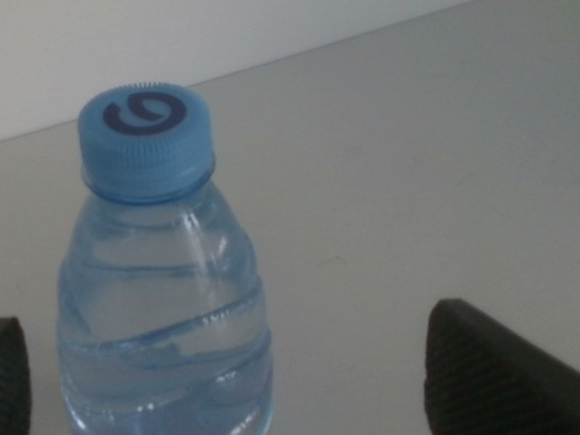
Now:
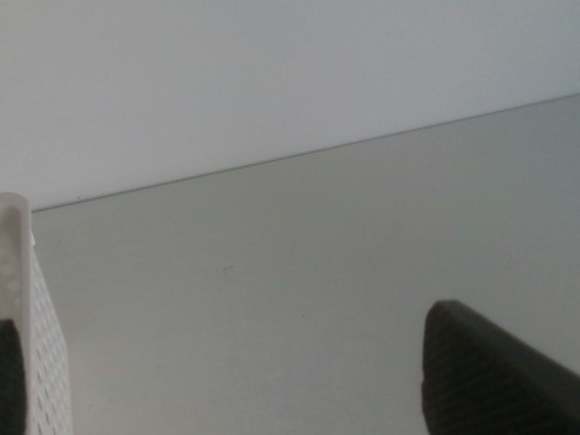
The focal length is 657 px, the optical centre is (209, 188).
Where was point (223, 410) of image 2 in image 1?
out of view
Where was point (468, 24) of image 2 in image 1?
out of view
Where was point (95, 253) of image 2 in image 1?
out of view
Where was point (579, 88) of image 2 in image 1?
[272, 61]
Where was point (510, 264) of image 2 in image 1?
[208, 252]
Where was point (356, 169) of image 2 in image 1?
[11, 170]
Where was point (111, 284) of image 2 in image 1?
out of view
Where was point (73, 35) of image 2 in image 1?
out of view
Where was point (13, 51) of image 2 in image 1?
out of view
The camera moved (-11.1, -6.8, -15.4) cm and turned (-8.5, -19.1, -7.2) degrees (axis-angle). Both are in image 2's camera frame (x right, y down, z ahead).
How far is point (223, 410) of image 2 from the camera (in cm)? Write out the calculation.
Match in image 1: out of view, so can't triangulate
Estimated depth ≈ 44.8 cm
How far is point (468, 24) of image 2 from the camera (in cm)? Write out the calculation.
Match in image 1: out of view, so can't triangulate
Estimated depth ≈ 56.2 cm
